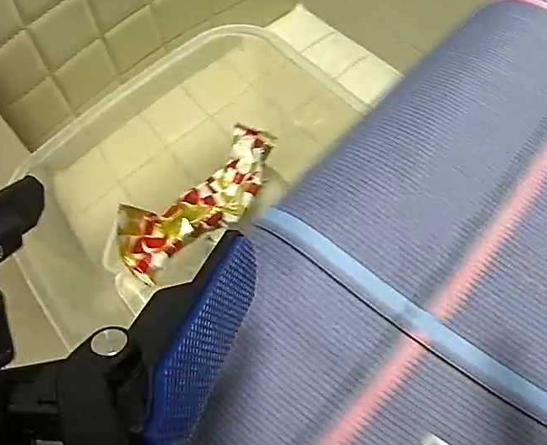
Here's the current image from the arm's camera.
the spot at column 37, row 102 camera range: 464 mm
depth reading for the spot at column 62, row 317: 320 mm
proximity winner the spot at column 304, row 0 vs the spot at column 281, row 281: the spot at column 281, row 281
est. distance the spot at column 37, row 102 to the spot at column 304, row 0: 984 mm
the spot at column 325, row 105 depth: 400 mm
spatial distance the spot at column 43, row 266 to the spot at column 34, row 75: 186 mm
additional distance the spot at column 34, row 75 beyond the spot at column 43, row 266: 73 mm
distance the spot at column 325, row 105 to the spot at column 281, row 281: 260 mm
